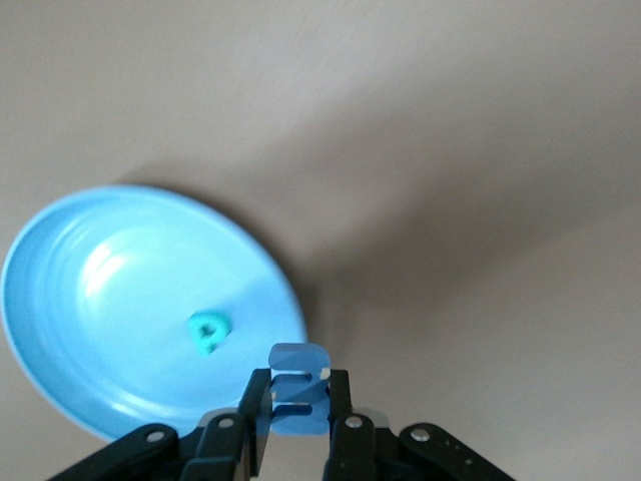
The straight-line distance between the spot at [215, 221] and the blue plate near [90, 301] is 12 centimetres.
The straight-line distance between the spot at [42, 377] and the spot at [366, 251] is 24 centimetres.
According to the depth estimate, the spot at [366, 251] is 24 centimetres from the camera.
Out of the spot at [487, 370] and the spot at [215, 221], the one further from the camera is the spot at [487, 370].
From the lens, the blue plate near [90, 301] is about 26 centimetres away.
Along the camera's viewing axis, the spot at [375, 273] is 24 centimetres out.
